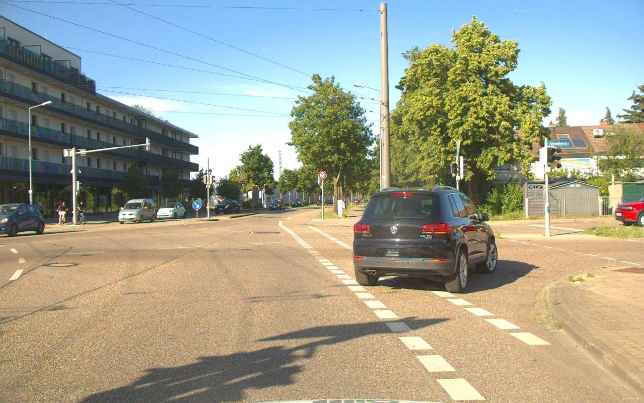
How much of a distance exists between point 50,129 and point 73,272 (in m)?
46.8

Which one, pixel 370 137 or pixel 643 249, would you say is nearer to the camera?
pixel 643 249

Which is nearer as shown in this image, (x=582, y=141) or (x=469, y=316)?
(x=469, y=316)

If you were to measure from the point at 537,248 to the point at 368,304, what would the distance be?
9.33 m

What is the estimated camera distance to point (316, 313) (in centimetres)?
717

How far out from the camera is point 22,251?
609 inches

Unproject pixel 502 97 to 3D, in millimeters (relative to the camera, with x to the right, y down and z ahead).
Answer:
(10125, -5535, 31311)

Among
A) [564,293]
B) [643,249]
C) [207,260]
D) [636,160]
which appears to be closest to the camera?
[564,293]

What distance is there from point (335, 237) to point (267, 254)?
5.96m

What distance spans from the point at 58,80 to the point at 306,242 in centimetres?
4233

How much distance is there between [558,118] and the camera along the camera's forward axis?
71829mm

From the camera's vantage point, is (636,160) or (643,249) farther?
(636,160)

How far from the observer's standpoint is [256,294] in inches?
333

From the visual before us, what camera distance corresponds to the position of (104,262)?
12590 mm

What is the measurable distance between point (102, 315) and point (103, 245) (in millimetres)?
10560

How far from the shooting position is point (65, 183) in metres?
51.2

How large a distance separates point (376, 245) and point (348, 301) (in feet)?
3.21

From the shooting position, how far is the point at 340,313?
23.2 ft

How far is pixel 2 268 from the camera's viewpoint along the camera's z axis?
38.4 feet

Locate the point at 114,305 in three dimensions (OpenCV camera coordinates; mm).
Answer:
(-2973, 1433, 7573)

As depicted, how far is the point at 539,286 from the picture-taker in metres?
9.14

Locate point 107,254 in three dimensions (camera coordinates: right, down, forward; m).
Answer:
(-5.85, 1.41, 14.43)

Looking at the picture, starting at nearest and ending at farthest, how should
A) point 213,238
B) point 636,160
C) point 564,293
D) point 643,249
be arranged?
point 564,293 < point 643,249 < point 213,238 < point 636,160
